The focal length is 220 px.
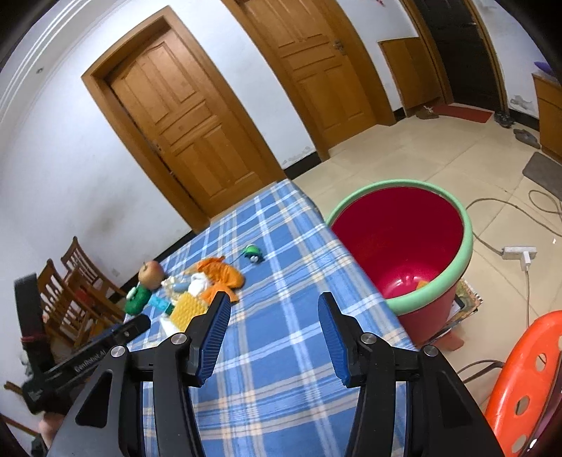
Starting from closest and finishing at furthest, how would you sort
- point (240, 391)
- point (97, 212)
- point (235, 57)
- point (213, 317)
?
point (213, 317)
point (240, 391)
point (235, 57)
point (97, 212)

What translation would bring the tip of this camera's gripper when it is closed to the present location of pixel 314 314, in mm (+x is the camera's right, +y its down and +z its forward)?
(41, 43, 95)

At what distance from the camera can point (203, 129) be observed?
1.695 metres

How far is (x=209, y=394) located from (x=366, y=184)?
1.403m

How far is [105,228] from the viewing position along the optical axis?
1657mm

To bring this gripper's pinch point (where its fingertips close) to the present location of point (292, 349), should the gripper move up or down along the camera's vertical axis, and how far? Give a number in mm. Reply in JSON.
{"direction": "down", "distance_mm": 76}

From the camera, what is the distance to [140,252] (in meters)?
1.909

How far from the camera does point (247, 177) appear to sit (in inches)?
79.39

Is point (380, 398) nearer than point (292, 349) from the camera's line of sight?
Yes

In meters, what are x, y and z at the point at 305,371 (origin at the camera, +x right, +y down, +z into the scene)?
(0.027, 0.125, 0.181)

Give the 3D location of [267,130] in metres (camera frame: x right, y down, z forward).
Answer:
(-0.070, -0.903, 1.618)

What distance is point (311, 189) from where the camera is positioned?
1.609m

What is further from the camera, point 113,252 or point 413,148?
point 113,252

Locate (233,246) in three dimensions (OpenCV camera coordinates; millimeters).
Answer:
(-85, 12, 420)

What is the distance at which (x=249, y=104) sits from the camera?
1.471m

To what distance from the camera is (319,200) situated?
4.724 feet

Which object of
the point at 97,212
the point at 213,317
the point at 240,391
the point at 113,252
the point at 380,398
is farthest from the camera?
the point at 113,252

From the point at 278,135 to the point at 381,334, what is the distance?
177.7 centimetres

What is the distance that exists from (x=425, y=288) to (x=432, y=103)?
2.743m

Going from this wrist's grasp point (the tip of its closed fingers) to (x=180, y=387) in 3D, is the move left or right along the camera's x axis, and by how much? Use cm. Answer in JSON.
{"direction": "left", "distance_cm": 3.0}

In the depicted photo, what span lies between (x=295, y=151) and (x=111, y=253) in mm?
2113

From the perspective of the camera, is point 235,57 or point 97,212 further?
point 97,212

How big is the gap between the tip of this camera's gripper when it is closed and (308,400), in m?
0.114

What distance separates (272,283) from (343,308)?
0.112 metres

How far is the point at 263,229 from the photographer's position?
1.338ft

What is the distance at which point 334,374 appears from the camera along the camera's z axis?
0.164m

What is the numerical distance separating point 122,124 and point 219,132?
0.898 metres
